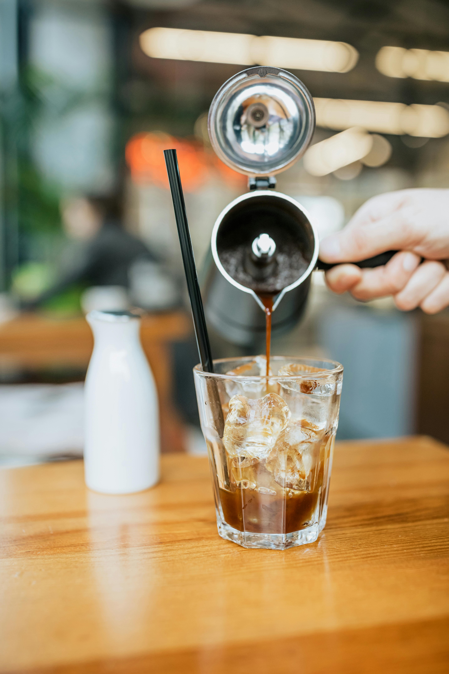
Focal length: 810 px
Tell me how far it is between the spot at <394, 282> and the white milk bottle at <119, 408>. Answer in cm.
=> About 20.3 centimeters.
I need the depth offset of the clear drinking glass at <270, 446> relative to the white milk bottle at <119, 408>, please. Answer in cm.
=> About -8.1 centimeters.
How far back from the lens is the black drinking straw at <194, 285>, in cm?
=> About 43.4 centimeters.
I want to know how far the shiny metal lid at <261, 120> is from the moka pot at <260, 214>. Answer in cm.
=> About 5.3 centimeters.
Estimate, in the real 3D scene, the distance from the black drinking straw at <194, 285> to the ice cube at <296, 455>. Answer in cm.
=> About 10.5 centimeters.
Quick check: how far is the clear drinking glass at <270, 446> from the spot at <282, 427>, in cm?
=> About 1.1 centimeters.
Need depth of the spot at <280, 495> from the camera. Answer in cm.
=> About 40.9 centimeters.
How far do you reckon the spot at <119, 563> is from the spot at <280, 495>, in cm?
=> About 8.6 centimeters.
